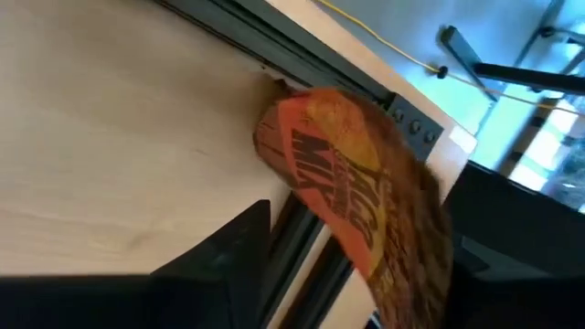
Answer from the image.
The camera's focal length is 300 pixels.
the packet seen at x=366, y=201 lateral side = right
